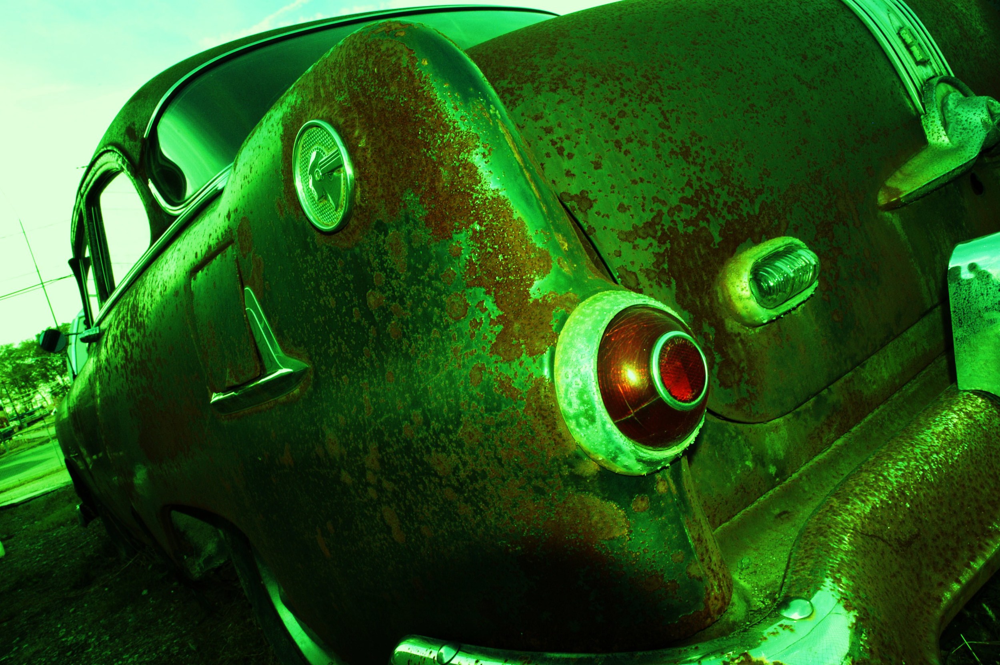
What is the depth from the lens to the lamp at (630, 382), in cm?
62.2
